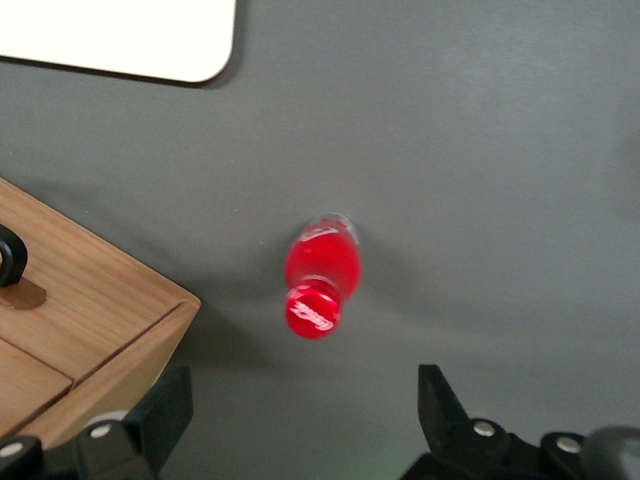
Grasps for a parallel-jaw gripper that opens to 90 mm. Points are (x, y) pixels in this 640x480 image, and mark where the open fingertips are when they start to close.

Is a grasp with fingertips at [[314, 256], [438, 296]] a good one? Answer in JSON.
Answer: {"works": false, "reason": "slips"}

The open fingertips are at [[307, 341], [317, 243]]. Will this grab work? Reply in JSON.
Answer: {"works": true}

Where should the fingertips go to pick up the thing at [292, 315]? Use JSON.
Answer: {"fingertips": [[271, 285], [359, 301]]}

